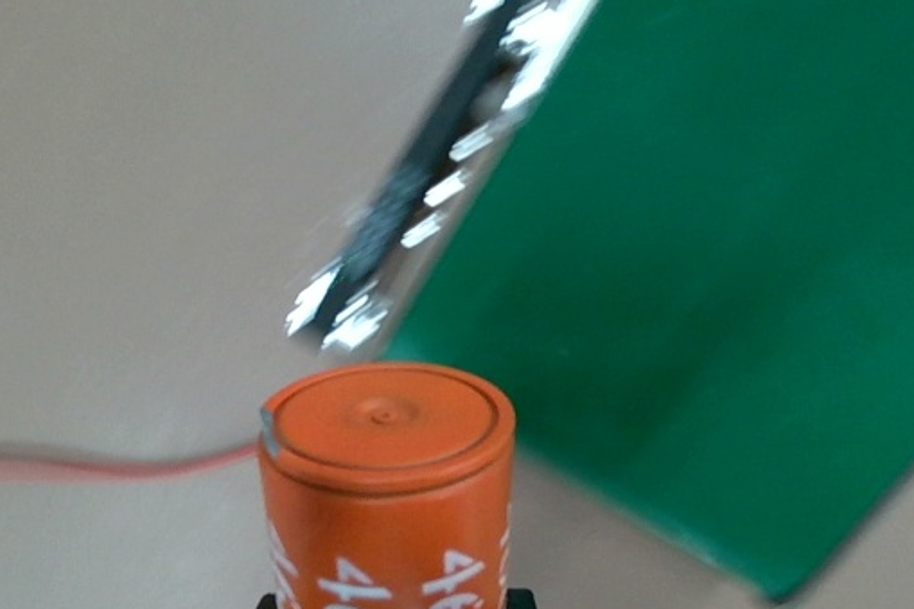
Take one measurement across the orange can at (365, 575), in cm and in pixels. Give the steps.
Physical span ≈ 4.0 cm
Edges: (275, 575), (505, 575)
Apparent span = 505 - 275 = 230 px
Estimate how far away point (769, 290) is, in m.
0.191
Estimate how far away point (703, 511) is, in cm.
21.4
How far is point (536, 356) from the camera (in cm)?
20.5
